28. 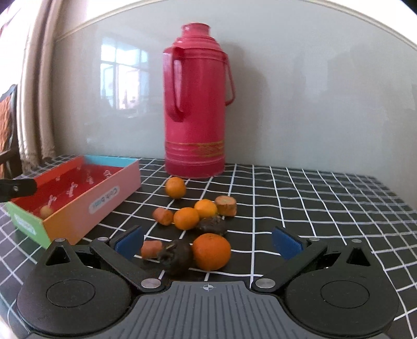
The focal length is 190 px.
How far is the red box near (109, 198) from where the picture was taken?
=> 28.2 cm
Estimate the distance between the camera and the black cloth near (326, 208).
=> 30.1 cm
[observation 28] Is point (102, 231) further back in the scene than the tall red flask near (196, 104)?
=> no
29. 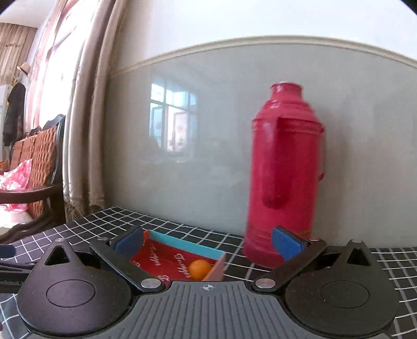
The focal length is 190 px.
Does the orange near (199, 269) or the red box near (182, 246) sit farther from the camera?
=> the red box
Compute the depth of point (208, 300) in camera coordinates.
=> 4.9 cm
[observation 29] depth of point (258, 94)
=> 45.6 cm
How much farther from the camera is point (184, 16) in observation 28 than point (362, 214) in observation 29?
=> 5.7 cm
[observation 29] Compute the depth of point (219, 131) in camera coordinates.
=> 51.1 cm
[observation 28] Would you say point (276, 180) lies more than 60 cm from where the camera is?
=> no
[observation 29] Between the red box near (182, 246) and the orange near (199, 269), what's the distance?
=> 6.0 cm
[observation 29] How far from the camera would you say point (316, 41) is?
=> 35.9 cm
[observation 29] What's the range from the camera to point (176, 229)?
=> 50.8 cm
